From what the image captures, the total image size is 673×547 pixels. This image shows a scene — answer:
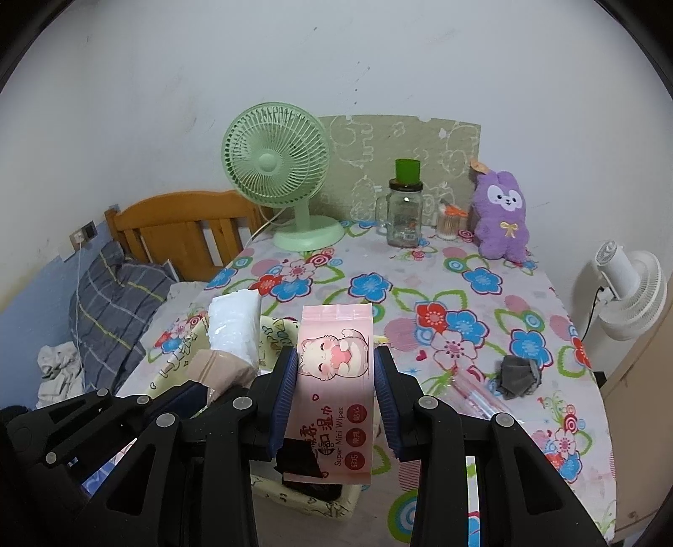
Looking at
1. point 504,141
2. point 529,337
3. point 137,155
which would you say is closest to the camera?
point 529,337

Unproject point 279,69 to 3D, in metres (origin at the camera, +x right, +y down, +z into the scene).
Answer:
(-0.141, -0.558, 0.475)

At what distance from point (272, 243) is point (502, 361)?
0.541m

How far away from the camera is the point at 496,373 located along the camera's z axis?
0.276 m

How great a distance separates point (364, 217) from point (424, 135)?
27.5 cm

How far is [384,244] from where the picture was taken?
1.863ft

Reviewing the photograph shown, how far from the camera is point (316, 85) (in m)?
0.492

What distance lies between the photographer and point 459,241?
22.21 inches

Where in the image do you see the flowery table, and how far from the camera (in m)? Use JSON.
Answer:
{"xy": [484, 295], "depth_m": 0.402}

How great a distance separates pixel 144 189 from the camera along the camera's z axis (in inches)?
31.18

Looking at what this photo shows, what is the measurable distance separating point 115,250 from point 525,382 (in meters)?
1.487

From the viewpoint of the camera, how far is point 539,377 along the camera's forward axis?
8.76 inches

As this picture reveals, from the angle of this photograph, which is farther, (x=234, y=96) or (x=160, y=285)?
(x=160, y=285)

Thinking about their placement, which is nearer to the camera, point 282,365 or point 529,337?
point 282,365

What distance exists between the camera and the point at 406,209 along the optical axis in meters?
0.491

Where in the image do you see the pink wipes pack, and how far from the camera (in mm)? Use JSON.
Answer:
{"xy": [337, 333], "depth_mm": 130}

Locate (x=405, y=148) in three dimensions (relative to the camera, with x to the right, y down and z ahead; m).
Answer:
(0.172, -0.339, 0.546)

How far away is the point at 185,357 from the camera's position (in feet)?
0.741

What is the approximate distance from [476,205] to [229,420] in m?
0.612
